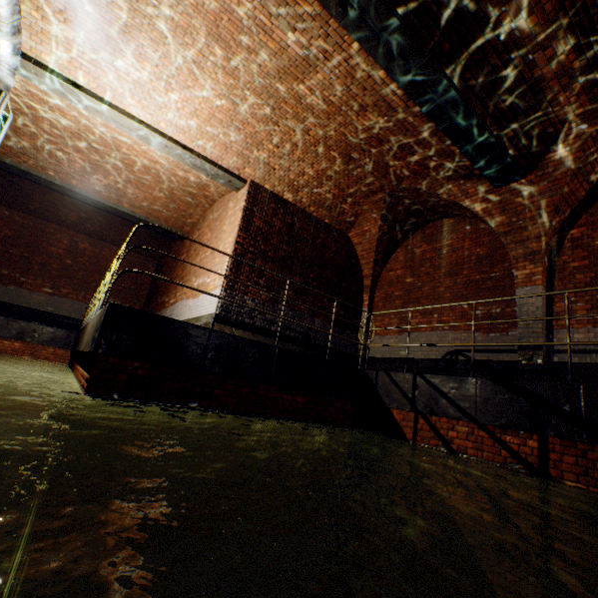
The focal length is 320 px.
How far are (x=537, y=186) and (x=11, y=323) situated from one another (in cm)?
1587

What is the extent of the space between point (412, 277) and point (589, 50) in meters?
5.70

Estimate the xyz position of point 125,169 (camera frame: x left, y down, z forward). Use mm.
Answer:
(5244, -3909, 9614)

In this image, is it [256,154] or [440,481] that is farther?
[256,154]

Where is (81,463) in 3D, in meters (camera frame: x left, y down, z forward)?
(2.66, 2.01, 3.84)

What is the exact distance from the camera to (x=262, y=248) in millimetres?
8468

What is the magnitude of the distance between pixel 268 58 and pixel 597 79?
5277 mm

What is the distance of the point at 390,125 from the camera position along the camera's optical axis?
639cm

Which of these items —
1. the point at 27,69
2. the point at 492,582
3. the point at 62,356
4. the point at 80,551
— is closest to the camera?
the point at 80,551

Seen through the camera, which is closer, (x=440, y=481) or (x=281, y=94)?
(x=440, y=481)

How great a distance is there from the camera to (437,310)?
8559 mm

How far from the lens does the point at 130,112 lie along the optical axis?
22.8 ft

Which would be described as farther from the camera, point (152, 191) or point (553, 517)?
point (152, 191)

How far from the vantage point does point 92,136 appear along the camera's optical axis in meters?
8.40

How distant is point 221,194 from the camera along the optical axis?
32.3 ft

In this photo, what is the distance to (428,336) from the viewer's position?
8.54m

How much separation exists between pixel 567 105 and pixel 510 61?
1471 mm

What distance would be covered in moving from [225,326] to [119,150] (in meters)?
5.93

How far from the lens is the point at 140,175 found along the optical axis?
979 cm

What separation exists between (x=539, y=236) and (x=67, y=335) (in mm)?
14949

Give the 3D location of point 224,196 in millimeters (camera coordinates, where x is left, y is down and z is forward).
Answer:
(2336, -3194, 9952)

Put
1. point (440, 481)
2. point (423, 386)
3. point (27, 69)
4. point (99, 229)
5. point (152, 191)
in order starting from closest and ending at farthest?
point (440, 481)
point (423, 386)
point (27, 69)
point (152, 191)
point (99, 229)

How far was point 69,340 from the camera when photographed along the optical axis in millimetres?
11914
